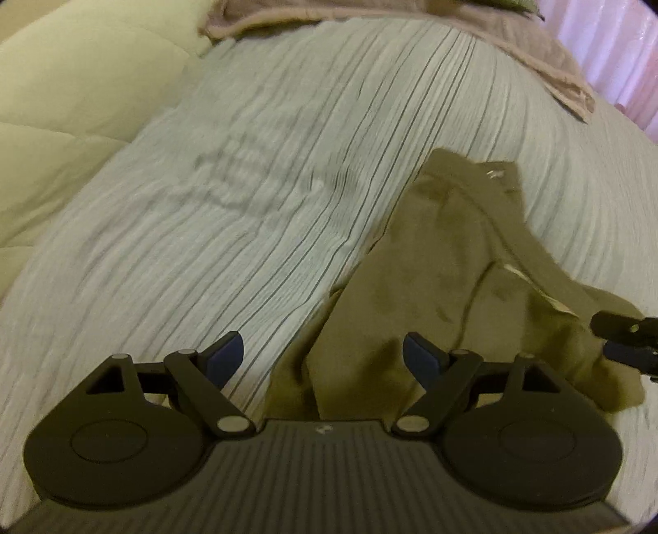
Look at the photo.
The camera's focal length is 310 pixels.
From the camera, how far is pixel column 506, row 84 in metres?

0.261 metres

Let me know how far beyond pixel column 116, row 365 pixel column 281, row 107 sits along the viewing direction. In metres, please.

0.231 metres

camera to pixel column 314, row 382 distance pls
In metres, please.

0.177 metres

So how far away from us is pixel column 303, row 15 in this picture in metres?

0.350 metres

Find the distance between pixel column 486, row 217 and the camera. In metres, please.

0.200 metres

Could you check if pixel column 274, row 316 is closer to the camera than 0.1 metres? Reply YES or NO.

NO

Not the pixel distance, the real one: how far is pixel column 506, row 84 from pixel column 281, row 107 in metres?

0.266 metres

